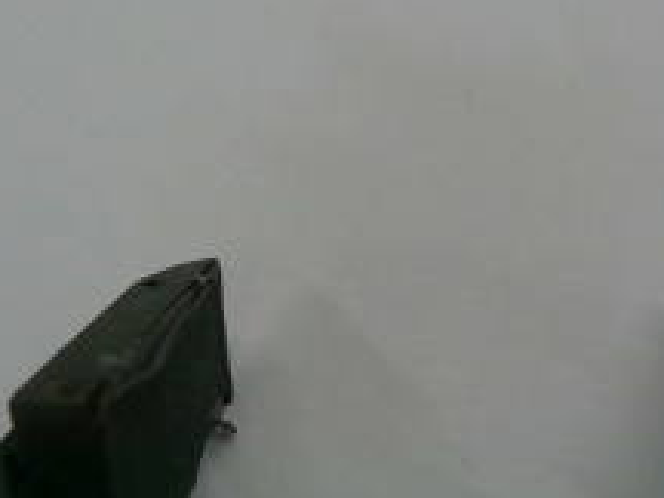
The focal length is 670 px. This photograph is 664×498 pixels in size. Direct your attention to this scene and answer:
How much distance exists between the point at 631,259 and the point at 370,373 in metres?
0.050

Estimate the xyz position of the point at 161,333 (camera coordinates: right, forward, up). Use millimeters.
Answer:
(-17, 73, -9)

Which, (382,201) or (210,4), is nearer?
(382,201)

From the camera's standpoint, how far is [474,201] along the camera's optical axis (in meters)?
0.120

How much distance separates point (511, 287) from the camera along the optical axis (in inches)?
4.39

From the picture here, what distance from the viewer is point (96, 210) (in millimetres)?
129

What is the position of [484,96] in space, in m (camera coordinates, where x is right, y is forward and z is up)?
(0.031, 0.132, 0.031)

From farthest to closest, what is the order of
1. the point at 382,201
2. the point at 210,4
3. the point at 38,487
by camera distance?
the point at 210,4
the point at 382,201
the point at 38,487

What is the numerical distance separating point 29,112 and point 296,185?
5.8 cm

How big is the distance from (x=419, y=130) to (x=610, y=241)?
0.042 meters

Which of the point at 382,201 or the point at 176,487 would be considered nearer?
the point at 176,487

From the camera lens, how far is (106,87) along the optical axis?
0.144m

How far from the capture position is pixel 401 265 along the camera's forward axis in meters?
0.116

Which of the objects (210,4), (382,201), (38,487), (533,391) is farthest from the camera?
(210,4)

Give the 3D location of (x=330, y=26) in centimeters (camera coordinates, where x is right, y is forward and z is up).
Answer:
(0.0, 14.6, 4.8)

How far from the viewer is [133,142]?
136mm

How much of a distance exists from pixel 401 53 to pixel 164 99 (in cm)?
4.9

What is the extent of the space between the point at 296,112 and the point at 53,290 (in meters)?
0.055

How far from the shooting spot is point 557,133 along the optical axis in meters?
0.126

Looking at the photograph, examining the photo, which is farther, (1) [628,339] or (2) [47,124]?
(2) [47,124]

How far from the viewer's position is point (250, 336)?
11.3 centimetres

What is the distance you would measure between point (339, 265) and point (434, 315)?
0.019 metres

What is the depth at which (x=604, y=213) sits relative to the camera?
0.381 feet
